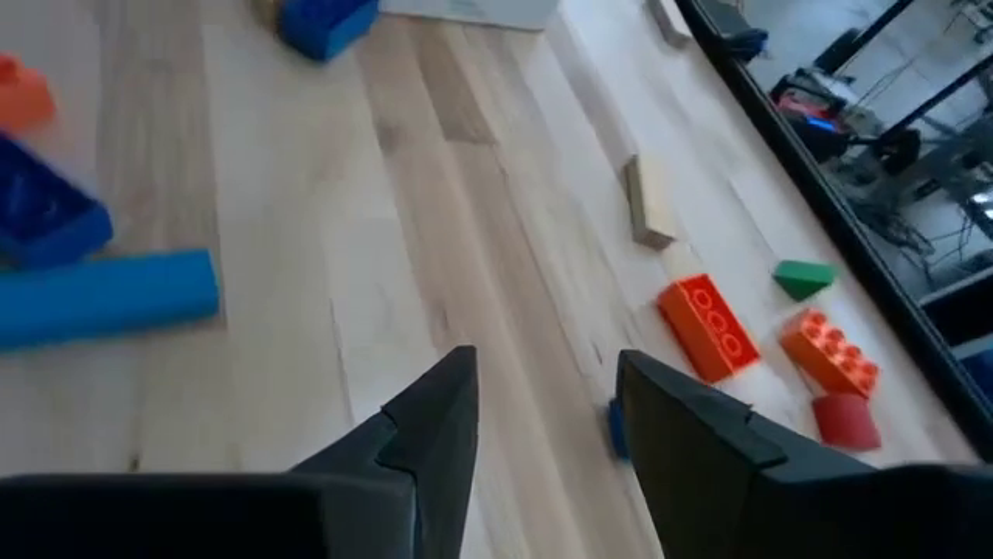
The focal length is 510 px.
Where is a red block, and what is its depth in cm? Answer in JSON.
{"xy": [843, 413], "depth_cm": 32.0}
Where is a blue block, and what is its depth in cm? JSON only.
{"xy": [101, 297], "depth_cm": 18.5}
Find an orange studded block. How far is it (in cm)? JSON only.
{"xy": [711, 336], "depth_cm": 29.6}
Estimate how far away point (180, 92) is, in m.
0.261
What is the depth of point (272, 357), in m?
0.213
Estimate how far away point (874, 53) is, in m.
2.908
